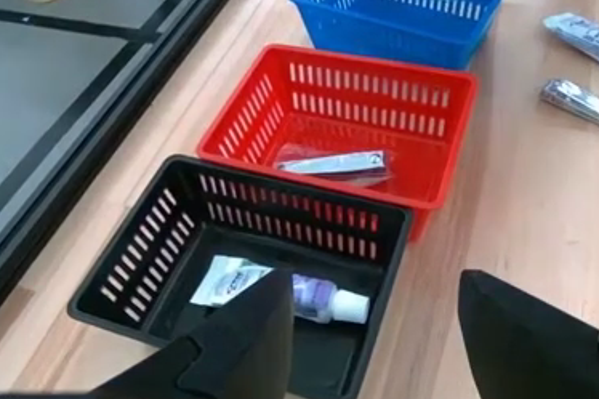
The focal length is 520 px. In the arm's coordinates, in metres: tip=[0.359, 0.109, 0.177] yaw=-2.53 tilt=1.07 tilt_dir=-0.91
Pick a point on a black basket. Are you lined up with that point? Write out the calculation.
Black basket: at (212, 210)
Spot straight below the gripper: below the image
Gap right in the image ~ -0.104 m
Gap up in the image ~ 0.161 m
Image right, in the arm's axes = (cos(yaw), sin(yaw)) = (cos(-2.53), sin(-2.53)) = (-0.819, -0.574)
Image up, in the arm's axes = (-sin(yaw), cos(yaw)) = (0.574, -0.819)
Move = gap right * image right + gap up * image up = -0.104 * (-0.819, -0.574) + 0.161 * (0.574, -0.819) = (0.178, -0.072) m
Goal = tip + move = (0.359, 0.109) + (0.178, -0.072) = (0.537, 0.037) m
Length of the move = sqrt(0.178**2 + (-0.072)**2) = 0.192 m
Lined up (within 0.02 m)? 0.192 >= 0.02, so no
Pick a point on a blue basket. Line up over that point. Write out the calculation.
Blue basket: at (415, 15)
Spot straight below the gripper: below the image
Gap right in the image ~ 0.049 m
Gap up in the image ~ 0.381 m
Image right, in the arm's axes = (cos(yaw), sin(yaw)) = (cos(-2.53), sin(-2.53)) = (-0.819, -0.574)
Image up, in the arm's axes = (-sin(yaw), cos(yaw)) = (0.574, -0.819)
Move = gap right * image right + gap up * image up = 0.049 * (-0.819, -0.574) + 0.381 * (0.574, -0.819) = (0.179, -0.340) m
Goal = tip + move = (0.359, 0.109) + (0.179, -0.340) = (0.538, -0.231) m
Length of the move = sqrt(0.179**2 + (-0.340)**2) = 0.384 m
Already lined up (within 0.02 m)? 0.384 >= 0.02, so no
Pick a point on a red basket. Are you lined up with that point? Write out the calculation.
Red basket: at (330, 103)
Spot straight below the gripper: below the image
Gap right in the image ~ -0.027 m
Gap up in the image ~ 0.252 m
Image right, in the arm's axes = (cos(yaw), sin(yaw)) = (cos(-2.53), sin(-2.53)) = (-0.819, -0.574)
Image up, in the arm's axes = (-sin(yaw), cos(yaw)) = (0.574, -0.819)
Move = gap right * image right + gap up * image up = -0.027 * (-0.819, -0.574) + 0.252 * (0.574, -0.819) = (0.167, -0.191) m
Goal = tip + move = (0.359, 0.109) + (0.167, -0.191) = (0.526, -0.082) m
Length of the move = sqrt(0.167**2 + (-0.191)**2) = 0.254 m
Lined up (within 0.02 m)? 0.254 >= 0.02, so no
